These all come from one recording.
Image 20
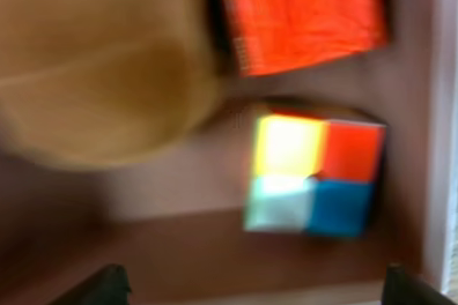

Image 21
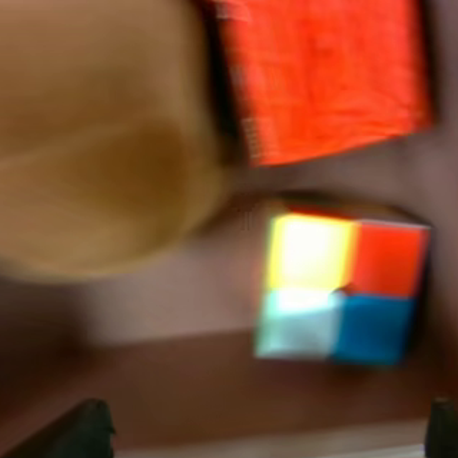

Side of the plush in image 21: left.
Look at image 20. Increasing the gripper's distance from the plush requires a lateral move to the right.
